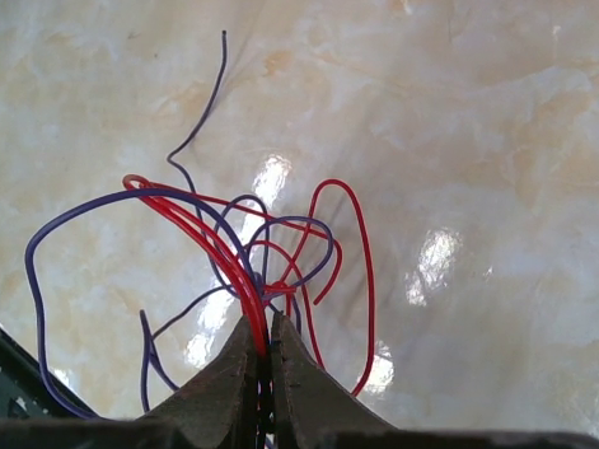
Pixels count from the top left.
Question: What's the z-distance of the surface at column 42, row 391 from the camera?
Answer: 28.4 centimeters

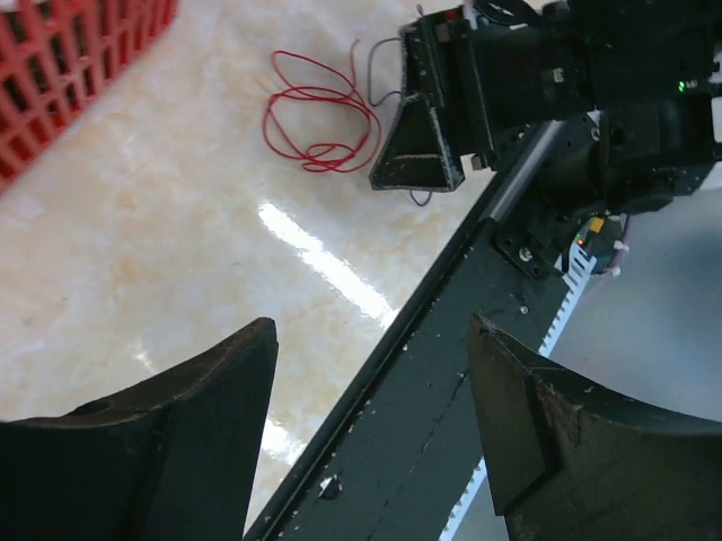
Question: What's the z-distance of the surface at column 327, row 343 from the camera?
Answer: 34.1 centimeters

